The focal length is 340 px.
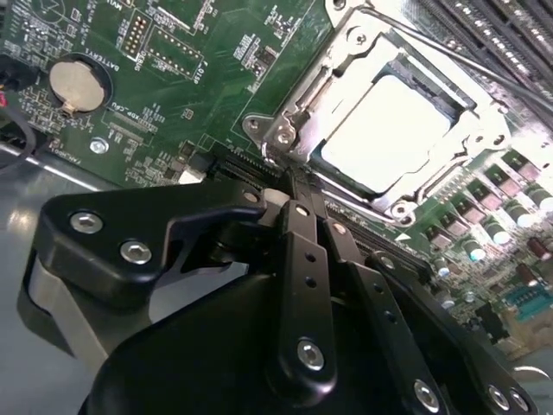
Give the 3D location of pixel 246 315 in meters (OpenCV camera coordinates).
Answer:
(-0.006, 0.024, 0.074)

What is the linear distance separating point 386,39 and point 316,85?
29mm

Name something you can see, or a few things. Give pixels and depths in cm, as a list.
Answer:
- cpu cover (289, 121): 14.0 cm
- green motherboard (200, 78): 13.5 cm
- coin battery (79, 82): 13.0 cm
- thin metal locking lever (449, 51): 12.8 cm

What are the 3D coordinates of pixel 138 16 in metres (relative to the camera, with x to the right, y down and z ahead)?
(-0.049, -0.068, 0.122)

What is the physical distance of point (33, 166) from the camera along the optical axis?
0.480 feet

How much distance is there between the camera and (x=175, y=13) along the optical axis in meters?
0.121

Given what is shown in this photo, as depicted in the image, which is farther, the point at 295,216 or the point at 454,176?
the point at 454,176

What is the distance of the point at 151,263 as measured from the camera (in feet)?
0.231

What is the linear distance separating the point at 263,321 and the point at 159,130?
0.105 meters

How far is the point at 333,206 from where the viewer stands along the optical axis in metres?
0.173

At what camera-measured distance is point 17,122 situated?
0.418ft

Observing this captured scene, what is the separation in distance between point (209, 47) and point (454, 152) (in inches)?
4.51

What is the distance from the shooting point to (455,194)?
0.558 ft

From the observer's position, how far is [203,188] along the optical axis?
102 millimetres

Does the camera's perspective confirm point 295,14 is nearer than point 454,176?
Yes

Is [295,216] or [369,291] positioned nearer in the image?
[369,291]

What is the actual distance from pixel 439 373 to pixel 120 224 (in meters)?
0.087

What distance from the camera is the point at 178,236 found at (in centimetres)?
8.9
